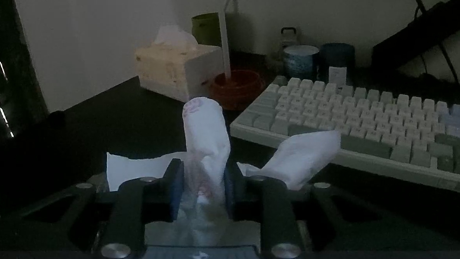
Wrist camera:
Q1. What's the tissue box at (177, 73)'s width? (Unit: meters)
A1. The physical width of the tissue box at (177, 73) comes out to 0.088 m.

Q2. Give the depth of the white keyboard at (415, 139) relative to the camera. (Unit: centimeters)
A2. The white keyboard at (415, 139) has a depth from the camera of 25.2 cm.

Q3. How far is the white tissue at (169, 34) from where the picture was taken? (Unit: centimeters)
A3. The white tissue at (169, 34) lies at roughly 53.6 cm from the camera.

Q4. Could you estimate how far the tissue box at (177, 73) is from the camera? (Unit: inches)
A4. The camera is separated from the tissue box at (177, 73) by 18.3 in.

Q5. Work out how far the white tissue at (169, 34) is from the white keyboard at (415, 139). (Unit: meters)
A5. distance from the white tissue at (169, 34) to the white keyboard at (415, 139) is roughly 0.439 m

